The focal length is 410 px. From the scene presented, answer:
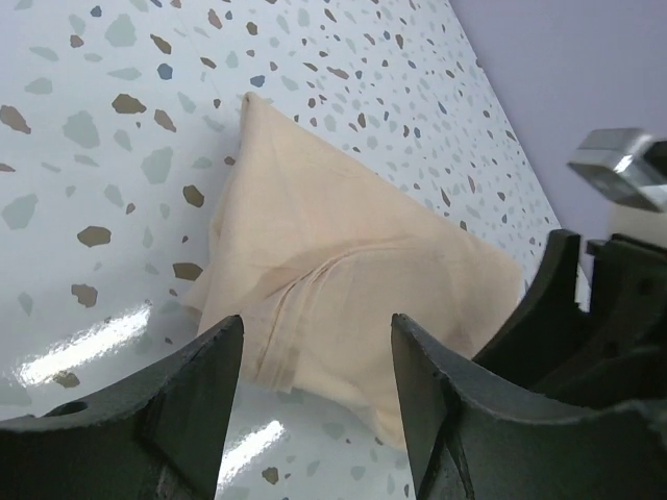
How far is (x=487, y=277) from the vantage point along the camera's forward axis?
0.372 m

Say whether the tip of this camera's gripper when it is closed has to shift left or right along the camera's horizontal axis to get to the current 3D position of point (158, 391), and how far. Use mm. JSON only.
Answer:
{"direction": "left", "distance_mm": 28}

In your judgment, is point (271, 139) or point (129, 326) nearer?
point (129, 326)

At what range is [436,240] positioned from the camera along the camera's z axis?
0.353 metres

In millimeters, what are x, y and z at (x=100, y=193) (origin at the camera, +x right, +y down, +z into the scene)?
(-162, -41, 272)

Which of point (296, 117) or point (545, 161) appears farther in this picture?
point (545, 161)

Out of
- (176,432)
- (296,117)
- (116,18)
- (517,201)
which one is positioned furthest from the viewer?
(517,201)

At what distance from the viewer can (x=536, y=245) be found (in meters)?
0.634

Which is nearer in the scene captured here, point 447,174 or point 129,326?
point 129,326

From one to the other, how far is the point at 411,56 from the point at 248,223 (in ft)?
1.438

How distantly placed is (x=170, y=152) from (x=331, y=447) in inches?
10.36

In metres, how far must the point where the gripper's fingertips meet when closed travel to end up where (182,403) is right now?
0.067

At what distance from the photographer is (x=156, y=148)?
0.304 metres

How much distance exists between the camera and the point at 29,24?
27.5 cm

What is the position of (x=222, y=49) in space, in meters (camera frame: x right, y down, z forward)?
(-0.108, -0.187, 0.369)

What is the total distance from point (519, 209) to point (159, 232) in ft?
1.763

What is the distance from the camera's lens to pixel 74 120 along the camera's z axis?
0.901 feet

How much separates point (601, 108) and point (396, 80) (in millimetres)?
340

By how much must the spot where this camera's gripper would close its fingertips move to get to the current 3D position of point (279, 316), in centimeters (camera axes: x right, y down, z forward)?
(-2.4, 0.9, 7.0)

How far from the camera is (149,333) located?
0.265 metres

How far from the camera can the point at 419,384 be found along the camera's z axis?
0.339ft

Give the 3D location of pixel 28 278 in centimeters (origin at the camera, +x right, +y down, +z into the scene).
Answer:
(-18.2, 1.5, 23.5)

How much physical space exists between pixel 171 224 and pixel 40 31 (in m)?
0.157

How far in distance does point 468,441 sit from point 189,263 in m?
0.264

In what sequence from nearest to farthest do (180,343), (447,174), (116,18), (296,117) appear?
1. (180,343)
2. (116,18)
3. (296,117)
4. (447,174)

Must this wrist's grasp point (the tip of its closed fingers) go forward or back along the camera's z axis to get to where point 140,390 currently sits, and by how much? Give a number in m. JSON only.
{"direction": "back", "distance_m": 0.067}

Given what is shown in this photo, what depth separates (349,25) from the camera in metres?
0.499
